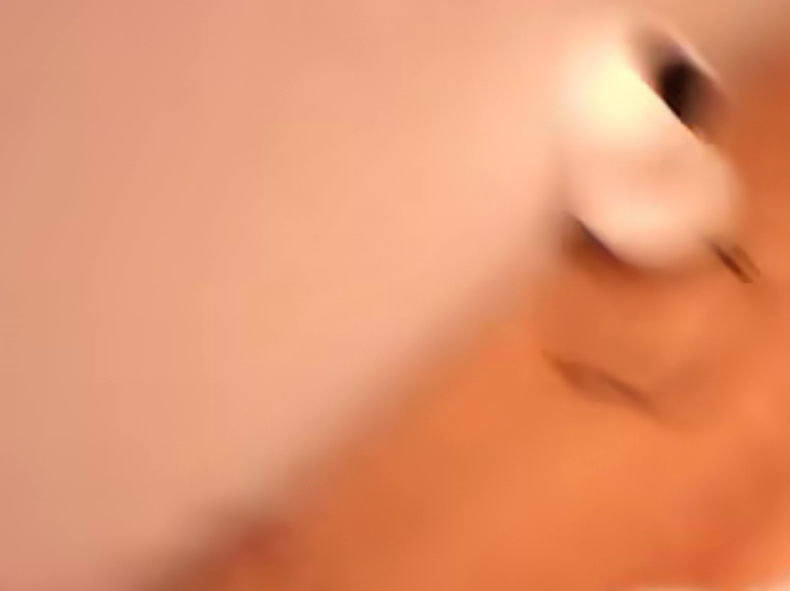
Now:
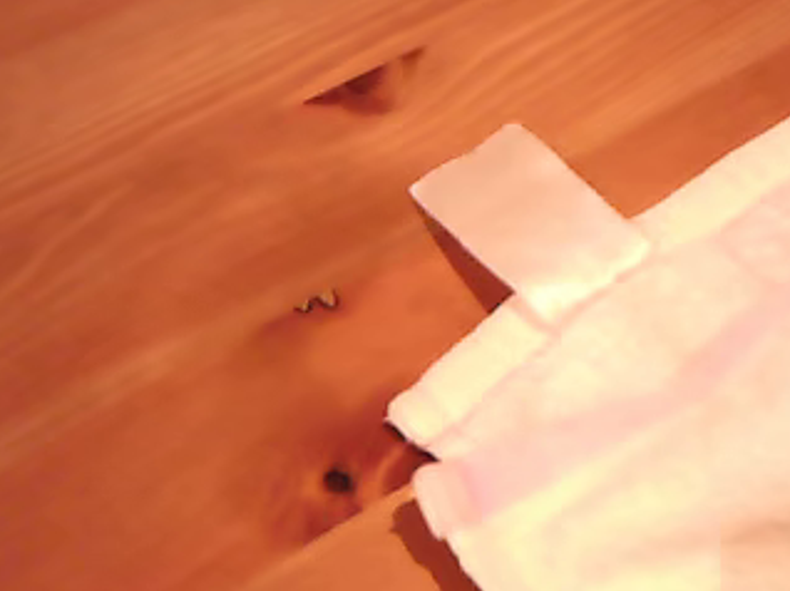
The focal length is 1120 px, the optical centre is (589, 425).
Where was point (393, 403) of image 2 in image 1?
out of view
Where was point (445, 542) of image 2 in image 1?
out of view
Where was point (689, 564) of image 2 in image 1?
out of view
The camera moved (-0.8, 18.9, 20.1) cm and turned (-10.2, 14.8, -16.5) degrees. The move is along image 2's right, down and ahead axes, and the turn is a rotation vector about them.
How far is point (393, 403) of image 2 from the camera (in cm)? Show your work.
Same point in image 1: out of view, so can't triangulate
Estimated depth ~ 21.8 cm
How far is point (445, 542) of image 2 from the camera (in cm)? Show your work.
Same point in image 1: out of view, so can't triangulate
Estimated depth ~ 20.8 cm
